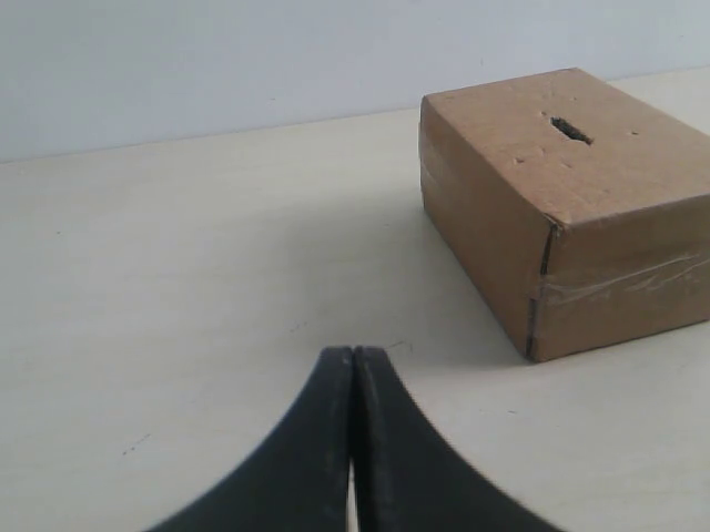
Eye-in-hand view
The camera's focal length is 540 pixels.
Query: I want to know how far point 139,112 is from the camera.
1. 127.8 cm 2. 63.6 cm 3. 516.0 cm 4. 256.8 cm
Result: 2
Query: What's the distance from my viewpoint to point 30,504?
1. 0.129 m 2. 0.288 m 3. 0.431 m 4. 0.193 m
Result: 2
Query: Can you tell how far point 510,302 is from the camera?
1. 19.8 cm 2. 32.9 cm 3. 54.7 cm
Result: 2
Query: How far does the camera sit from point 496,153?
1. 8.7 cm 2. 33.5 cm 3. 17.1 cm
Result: 2
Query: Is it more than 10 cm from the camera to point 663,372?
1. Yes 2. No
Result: 1
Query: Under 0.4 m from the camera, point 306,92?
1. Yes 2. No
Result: 2
